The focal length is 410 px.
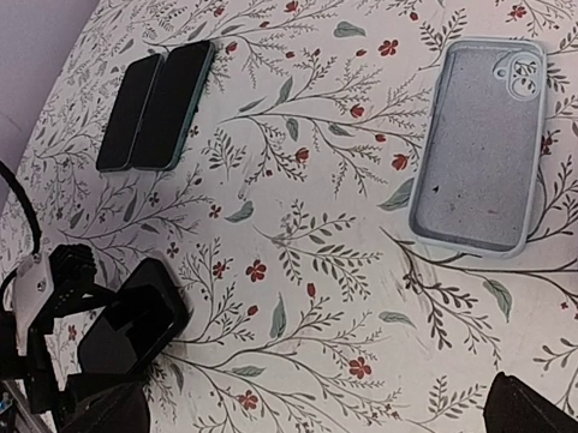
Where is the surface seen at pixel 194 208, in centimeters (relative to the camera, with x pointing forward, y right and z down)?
(35.0, -8.2, -0.7)

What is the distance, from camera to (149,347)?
1.046 feet

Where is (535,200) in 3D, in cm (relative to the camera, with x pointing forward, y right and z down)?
(21.5, 14.7, -0.8)

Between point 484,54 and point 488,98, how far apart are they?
0.125ft

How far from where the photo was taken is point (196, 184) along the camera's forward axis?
14.07 inches

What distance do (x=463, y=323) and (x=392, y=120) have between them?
146 mm

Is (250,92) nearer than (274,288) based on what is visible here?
No

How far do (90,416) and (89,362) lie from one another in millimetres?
329

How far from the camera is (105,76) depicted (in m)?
0.521

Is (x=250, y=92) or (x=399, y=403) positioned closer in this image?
(x=399, y=403)

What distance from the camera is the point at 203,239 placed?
13.18 inches

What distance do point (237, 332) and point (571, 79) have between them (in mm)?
297

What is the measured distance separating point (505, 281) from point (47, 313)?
29.7 centimetres

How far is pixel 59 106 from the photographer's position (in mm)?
579

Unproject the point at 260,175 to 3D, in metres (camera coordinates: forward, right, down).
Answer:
(0.323, -0.023, -0.032)

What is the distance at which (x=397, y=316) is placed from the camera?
240 millimetres

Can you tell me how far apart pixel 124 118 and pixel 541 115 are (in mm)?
415

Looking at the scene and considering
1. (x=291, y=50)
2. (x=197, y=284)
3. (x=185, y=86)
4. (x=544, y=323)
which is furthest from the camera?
(x=185, y=86)

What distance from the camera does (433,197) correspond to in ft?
0.809

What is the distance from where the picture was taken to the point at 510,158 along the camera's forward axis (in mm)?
225

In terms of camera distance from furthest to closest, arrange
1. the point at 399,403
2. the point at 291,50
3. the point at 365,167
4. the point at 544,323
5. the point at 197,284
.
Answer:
the point at 291,50, the point at 197,284, the point at 365,167, the point at 399,403, the point at 544,323

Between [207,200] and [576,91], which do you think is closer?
[576,91]

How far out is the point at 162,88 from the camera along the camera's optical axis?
0.415 metres
